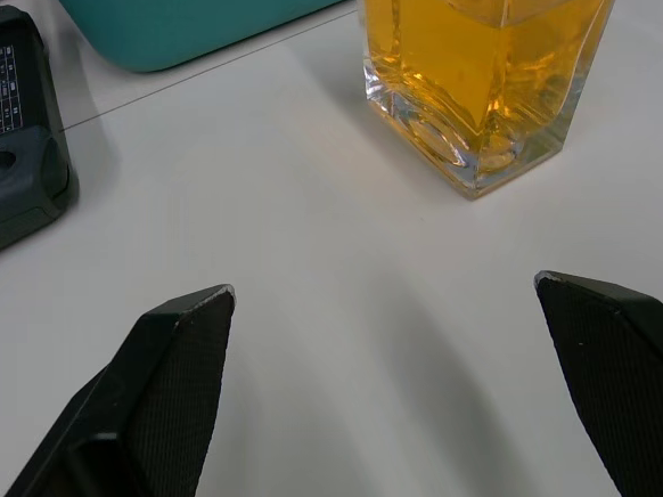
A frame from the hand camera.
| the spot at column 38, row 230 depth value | 24 cm |
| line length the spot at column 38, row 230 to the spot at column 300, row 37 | 20 cm |
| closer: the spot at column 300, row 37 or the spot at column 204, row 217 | the spot at column 204, row 217 |
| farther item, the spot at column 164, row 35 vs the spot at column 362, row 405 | the spot at column 164, row 35 |
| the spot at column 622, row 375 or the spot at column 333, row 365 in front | the spot at column 622, row 375 |
